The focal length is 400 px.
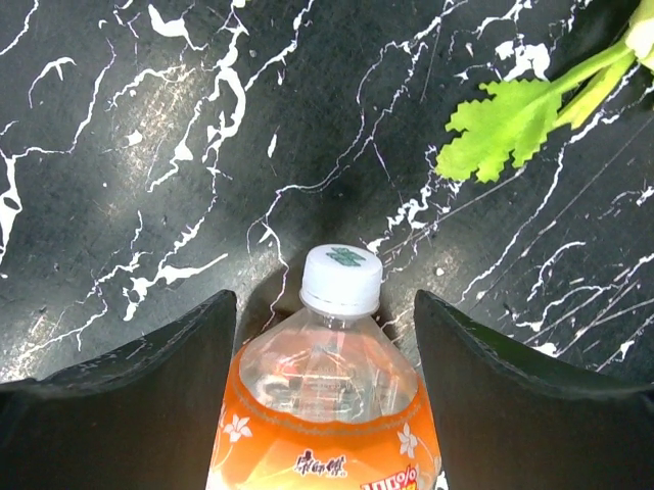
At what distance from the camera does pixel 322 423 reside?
14.3 cm

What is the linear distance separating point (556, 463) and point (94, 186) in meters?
0.194

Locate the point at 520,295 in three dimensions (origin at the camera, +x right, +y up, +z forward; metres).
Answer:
(0.100, -0.024, 0.210)

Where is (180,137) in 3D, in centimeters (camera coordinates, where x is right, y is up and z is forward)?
(-6.6, 4.9, 17.3)

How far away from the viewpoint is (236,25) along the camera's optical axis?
0.160 metres

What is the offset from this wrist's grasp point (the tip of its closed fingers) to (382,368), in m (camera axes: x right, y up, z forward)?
(0.022, -0.028, 0.010)

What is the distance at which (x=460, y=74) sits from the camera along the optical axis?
171 mm

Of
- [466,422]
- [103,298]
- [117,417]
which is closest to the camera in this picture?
[117,417]

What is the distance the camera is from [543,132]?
0.175 m

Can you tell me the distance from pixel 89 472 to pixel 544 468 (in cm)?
7.2

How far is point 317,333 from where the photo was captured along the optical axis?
15.8 cm

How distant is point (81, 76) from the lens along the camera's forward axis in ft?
0.534

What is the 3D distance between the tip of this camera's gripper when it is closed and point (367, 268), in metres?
0.019

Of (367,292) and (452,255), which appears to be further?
(452,255)

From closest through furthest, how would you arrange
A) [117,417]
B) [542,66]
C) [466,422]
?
[117,417] < [466,422] < [542,66]

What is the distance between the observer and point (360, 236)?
0.636 feet

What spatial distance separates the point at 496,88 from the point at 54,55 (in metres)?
0.184

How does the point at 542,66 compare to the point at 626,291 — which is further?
the point at 626,291

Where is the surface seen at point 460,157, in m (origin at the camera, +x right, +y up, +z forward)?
(0.059, 0.042, 0.182)

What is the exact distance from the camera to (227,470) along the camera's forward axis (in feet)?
0.475

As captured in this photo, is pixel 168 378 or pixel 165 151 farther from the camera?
pixel 165 151

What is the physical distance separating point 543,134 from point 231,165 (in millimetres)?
139

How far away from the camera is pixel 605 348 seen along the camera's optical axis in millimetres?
225

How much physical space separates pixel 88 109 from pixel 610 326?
0.282 metres

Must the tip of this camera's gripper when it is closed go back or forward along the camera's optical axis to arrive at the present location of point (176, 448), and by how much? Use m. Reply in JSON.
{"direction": "back", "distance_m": 0.060}

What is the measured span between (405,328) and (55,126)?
188mm

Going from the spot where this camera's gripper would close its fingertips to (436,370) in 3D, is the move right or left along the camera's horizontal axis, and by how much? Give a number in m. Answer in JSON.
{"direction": "right", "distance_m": 0.033}
